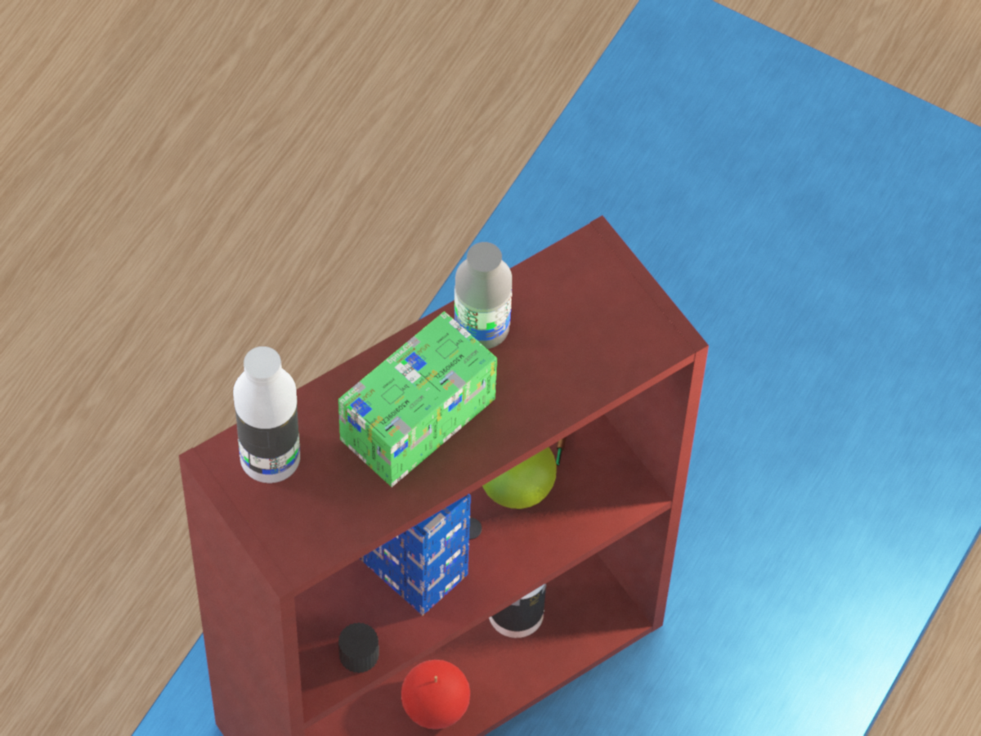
- Which one's nearer, the surface at (905, 419) or the bottle @ (484, 294)?
- The bottle @ (484, 294).
- Say which is nearer to the lens: the surface at (553, 645) or the box @ (417, 398).
- The box @ (417, 398).
- Given the surface at (160, 674) and the cap @ (358, 648), return the one closer to the camera.
- The cap @ (358, 648).
- How far does the camera sit from the surface at (621, 558)?
- Roughly 3.20 m.
- How far is the surface at (974, 316) from where the picture was taken?
- Roughly 3.44 m.
- The surface at (969, 279): less than 6 m from camera? Yes or no?
- Yes.
